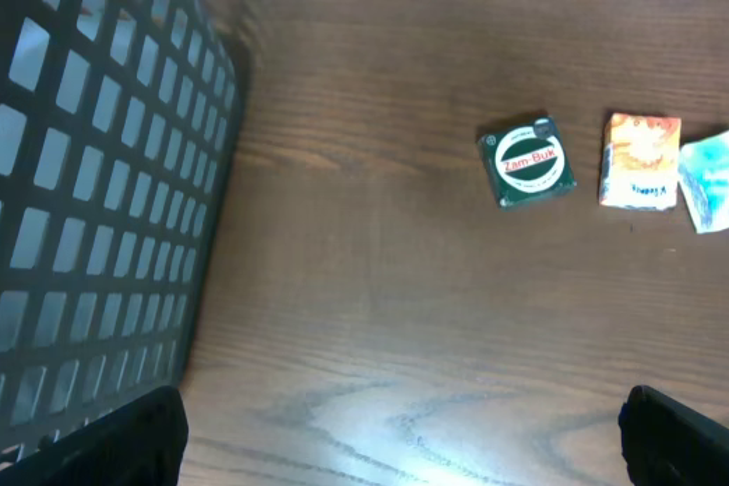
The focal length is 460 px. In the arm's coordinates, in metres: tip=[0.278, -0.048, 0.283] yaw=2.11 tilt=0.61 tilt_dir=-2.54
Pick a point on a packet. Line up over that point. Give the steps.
Packet: pixel (725, 193)
Spot straight below the gripper: (412, 343)
Error right in the image ~ 0.244 m
Error up in the image ~ 0.118 m
Image right, in the arm's axes = (cos(yaw), sin(yaw)) = (cos(2.11), sin(2.11)) = (-0.513, 0.858)
Image up, in the arm's axes = (-sin(yaw), cos(yaw)) = (-0.858, -0.513)
Move = error right * image right + error up * image up = 0.244 * (-0.513, 0.858) + 0.118 * (-0.858, -0.513) = (-0.226, 0.149) m
New position = tip + move = (0.278, -0.048) + (-0.226, 0.149) = (0.052, 0.101) m
Length of the move = sqrt((-0.226)**2 + 0.149**2) = 0.271 m
Lined up before the move (within 0.02 m)? 0.271 >= 0.02, so no
